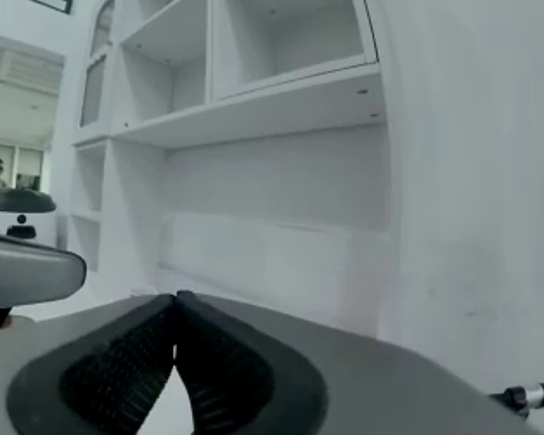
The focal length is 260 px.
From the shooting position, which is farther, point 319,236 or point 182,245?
point 182,245

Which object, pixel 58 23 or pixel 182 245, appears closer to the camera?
pixel 182 245

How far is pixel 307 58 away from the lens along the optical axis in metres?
0.69

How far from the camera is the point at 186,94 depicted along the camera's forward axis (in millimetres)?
905

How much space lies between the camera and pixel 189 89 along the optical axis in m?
0.89

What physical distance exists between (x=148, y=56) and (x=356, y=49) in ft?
2.46

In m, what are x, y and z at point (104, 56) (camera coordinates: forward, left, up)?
(0.733, 0.615, 0.623)

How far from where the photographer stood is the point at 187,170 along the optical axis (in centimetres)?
90.5

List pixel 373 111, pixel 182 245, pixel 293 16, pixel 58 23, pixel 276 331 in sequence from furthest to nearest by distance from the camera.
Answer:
pixel 58 23 → pixel 182 245 → pixel 293 16 → pixel 373 111 → pixel 276 331

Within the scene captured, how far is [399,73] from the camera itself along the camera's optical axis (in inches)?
15.51

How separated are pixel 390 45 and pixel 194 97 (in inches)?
28.85

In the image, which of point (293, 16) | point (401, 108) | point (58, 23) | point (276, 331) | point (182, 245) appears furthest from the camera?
point (58, 23)

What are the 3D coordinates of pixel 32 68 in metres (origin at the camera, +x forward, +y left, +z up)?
(1.807, 2.689, 1.689)

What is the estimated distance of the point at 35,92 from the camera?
86.42 inches

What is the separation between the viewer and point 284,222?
2.451 ft

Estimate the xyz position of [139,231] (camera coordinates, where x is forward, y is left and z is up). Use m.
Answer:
(0.851, 0.460, -0.064)

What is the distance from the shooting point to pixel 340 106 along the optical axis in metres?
0.52

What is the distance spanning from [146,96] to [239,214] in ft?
1.86

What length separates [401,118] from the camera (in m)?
0.40

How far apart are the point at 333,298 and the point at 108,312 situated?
0.66 metres

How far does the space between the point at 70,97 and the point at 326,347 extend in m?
2.55

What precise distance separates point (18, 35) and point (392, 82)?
3136 mm

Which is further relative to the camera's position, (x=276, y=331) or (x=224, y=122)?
(x=224, y=122)
